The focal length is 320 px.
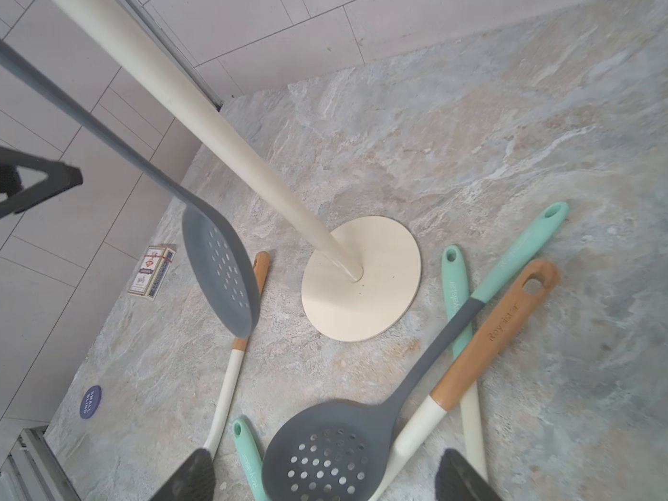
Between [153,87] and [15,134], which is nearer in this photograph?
[153,87]

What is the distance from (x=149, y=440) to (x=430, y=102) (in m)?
0.552

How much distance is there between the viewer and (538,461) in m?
0.219

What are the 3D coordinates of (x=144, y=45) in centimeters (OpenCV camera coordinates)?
(-9.0, -8.9, 15.6)

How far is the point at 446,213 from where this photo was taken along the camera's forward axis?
1.138 feet

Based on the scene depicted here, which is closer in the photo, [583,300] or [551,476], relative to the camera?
[551,476]

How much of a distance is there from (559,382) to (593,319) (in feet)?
0.170

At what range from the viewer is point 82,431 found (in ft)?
1.560

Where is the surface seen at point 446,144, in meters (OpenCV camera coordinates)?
(0.129, -0.112, 0.388)

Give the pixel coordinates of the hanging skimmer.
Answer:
(222, 273)

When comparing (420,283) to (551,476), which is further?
(420,283)

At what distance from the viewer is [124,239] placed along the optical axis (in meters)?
0.677

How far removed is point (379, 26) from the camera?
48.9 cm

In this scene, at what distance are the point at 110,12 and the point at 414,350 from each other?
0.963ft

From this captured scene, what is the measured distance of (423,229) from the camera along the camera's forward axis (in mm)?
350

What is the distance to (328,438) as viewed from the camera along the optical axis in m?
0.280

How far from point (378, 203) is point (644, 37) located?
11.13 inches

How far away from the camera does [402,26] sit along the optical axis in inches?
18.91
